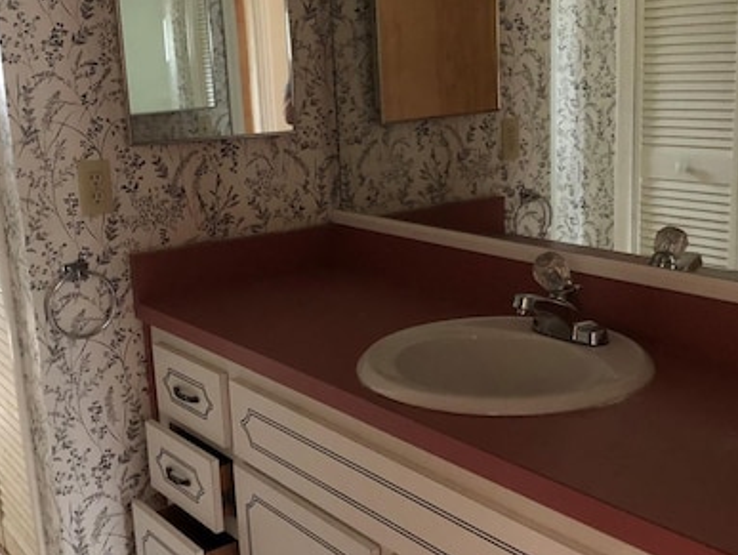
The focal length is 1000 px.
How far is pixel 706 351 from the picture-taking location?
1.55 meters

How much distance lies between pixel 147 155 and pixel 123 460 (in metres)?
0.67

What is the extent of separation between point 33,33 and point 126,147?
0.93 feet

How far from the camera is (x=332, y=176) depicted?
2.38 meters

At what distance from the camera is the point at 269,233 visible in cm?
228

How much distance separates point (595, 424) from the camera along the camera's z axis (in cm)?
130

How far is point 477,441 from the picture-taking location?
1260mm

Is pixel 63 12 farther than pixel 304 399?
Yes

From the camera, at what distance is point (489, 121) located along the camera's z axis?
2044 millimetres

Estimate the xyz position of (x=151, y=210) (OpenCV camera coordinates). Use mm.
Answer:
(-459, -141, 2124)

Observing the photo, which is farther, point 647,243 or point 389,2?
point 389,2

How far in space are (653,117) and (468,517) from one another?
28.4 inches

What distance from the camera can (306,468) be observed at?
164 centimetres

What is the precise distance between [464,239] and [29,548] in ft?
4.44

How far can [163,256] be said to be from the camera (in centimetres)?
213

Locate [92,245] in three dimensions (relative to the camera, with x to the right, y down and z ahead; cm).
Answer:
(-57, -7, 207)

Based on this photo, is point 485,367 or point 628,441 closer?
point 628,441

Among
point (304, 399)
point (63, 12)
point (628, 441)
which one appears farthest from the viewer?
point (63, 12)

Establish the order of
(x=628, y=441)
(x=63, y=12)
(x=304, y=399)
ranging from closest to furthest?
1. (x=628, y=441)
2. (x=304, y=399)
3. (x=63, y=12)

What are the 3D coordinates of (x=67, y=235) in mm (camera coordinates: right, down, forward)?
(-609, -84, 2036)

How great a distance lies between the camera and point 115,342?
7.00 ft

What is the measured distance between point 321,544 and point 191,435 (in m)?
0.52

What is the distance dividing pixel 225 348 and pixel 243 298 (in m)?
0.32
